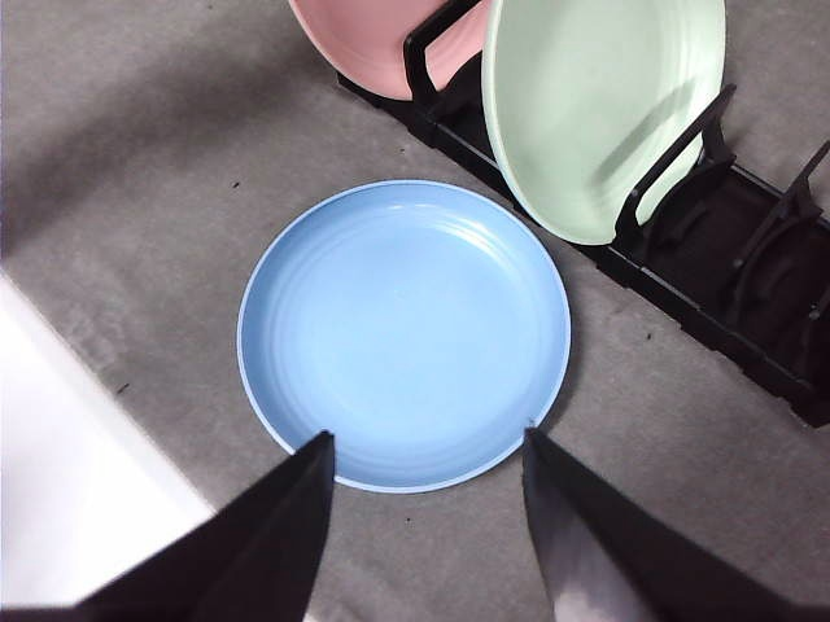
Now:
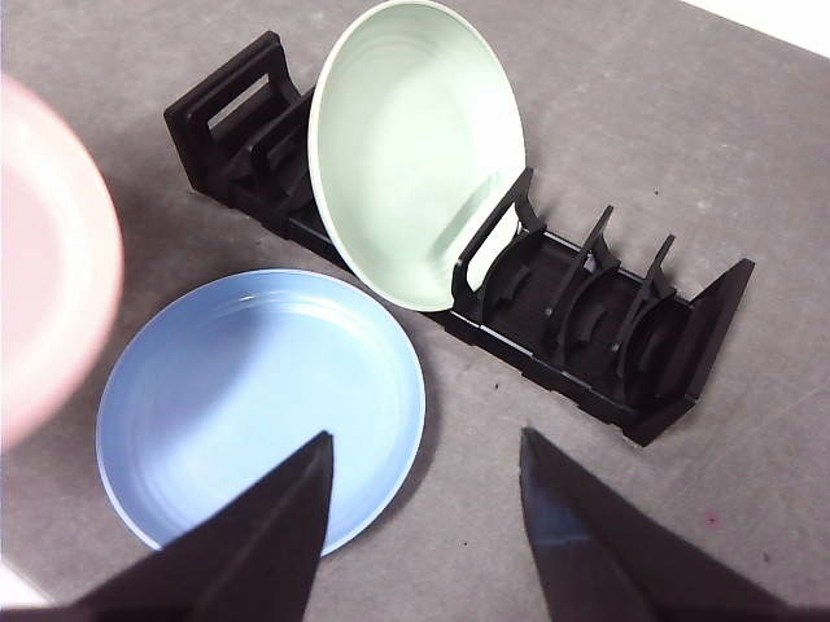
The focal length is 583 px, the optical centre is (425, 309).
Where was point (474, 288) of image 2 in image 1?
[640, 223]
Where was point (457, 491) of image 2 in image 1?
[591, 443]
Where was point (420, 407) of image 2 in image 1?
[564, 350]
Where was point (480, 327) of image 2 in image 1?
[641, 268]
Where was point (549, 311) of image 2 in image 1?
[738, 263]
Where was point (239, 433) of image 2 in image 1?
[371, 347]
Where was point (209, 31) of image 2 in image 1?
out of view
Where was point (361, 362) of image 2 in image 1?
[501, 291]
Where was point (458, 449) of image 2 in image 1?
[597, 398]
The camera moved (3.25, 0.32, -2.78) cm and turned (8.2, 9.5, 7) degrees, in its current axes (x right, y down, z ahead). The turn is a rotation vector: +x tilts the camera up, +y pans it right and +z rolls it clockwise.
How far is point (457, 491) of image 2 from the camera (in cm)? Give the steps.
In image 1: (591, 443)
Lens distortion: small
Corrected for the turn = (591, 443) rotated by (-8.2, -9.5, -7) degrees = (515, 512)
Parallax in x = 515 - 457 = 58 px
Pixels from centre = 515 - 425 = 90 px
Depth = (focal length * move right - pixels from centre * move ahead) / parallax = (583 * 3.25 - 90 * (-2.78)) / 58 = (1894.75 - (-250.2)) / 58 = 2144.95 / 58 = 37.0 cm
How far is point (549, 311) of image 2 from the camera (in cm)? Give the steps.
In image 1: (738, 263)
Lens distortion: small
Corrected for the turn = (738, 263) rotated by (-8.2, -9.5, -7) degrees = (619, 317)
Parallax in x = 619 - 549 = 70 px
Pixels from centre = 619 - 425 = 194 px
Depth = (focal length * move right - pixels from centre * move ahead) / parallax = (583 * 3.25 - 194 * (-2.78)) / 70 = (1894.75 - (-539.32)) / 70 = 2434.07 / 70 = 34.8 cm
